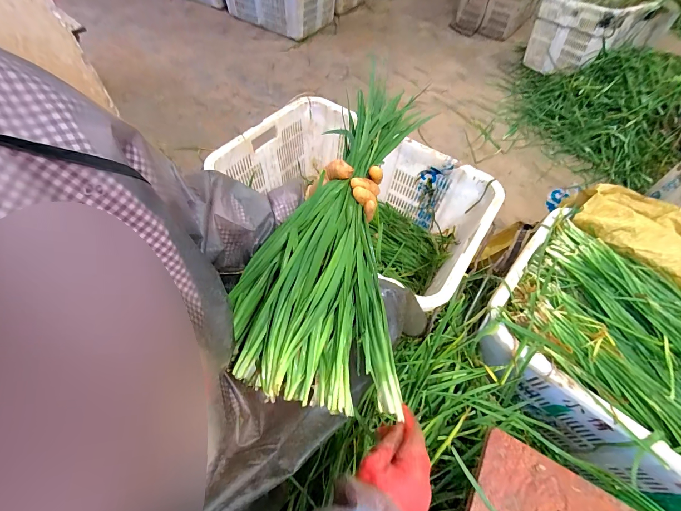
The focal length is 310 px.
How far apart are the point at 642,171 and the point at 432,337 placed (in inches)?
64.47

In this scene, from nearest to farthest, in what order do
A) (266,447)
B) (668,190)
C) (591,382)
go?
1. (266,447)
2. (591,382)
3. (668,190)

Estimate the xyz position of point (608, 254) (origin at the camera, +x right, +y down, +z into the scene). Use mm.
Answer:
(603, -2, 696)

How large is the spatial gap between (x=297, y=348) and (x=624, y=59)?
2295 mm

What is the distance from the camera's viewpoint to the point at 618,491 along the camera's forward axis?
46.8 centimetres

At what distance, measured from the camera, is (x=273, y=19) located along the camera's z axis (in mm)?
1866

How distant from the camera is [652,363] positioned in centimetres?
60.6

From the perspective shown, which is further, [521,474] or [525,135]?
[525,135]

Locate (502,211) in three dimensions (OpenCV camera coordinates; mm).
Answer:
(731, -199, 1399)

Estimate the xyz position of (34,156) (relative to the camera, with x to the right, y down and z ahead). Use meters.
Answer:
(-0.179, -0.058, 0.182)

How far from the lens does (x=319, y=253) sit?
0.39 metres

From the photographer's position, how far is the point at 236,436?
1.273ft

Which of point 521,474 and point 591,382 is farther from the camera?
point 591,382

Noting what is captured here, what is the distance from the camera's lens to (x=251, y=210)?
441 mm

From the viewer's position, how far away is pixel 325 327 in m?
0.36

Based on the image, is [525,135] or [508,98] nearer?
[525,135]

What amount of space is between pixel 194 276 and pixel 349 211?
0.696 ft

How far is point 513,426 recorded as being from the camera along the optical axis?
532mm

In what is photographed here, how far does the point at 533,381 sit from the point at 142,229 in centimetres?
71.9

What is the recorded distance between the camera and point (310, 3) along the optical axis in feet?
6.03

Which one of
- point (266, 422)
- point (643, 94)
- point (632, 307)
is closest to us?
point (266, 422)

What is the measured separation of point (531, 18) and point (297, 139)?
2204 millimetres

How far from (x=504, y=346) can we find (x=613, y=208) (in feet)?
1.71
